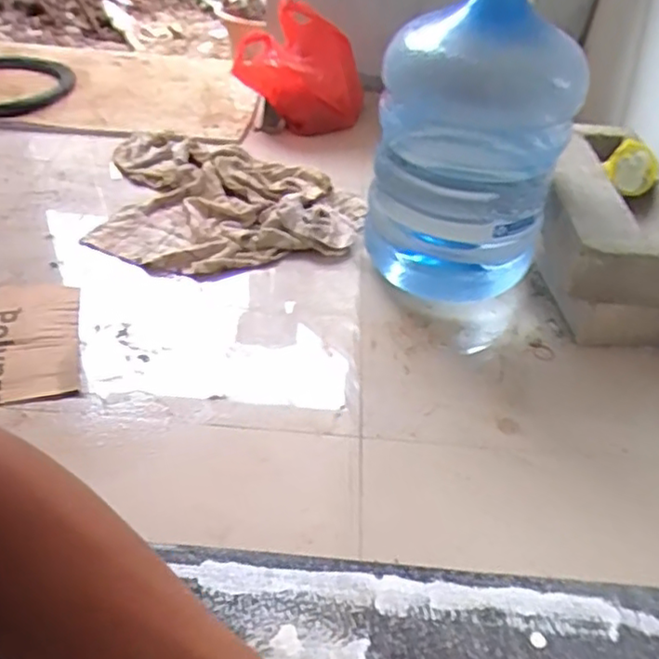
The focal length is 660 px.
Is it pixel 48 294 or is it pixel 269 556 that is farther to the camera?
pixel 48 294

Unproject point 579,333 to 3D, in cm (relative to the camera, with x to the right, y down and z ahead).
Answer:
(34.7, 0.5, 92.5)

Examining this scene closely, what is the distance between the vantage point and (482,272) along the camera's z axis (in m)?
0.952

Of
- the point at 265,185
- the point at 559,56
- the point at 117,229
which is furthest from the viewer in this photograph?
the point at 265,185

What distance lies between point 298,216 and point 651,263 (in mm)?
523

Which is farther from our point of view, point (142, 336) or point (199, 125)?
point (199, 125)

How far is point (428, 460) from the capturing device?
0.785 meters

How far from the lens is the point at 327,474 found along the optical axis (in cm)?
75.8

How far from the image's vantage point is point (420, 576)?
2.192ft

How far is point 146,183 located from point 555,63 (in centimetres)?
70.9

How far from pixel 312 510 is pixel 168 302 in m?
0.388

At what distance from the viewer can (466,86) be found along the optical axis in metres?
0.859

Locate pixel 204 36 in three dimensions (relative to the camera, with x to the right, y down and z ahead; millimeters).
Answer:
(-377, -886, 1947)

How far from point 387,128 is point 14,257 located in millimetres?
589

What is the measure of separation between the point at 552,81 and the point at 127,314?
643 mm

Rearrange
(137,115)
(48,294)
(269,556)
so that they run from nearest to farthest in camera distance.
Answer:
1. (269,556)
2. (48,294)
3. (137,115)

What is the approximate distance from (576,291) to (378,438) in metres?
0.336

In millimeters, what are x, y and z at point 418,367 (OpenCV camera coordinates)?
(121, 51, 902)

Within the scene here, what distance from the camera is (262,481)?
746 mm

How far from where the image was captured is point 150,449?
76.1 cm

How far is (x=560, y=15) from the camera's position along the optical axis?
1.311 metres

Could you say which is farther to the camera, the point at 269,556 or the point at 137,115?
the point at 137,115

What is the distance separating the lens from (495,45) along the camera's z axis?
32.37 inches
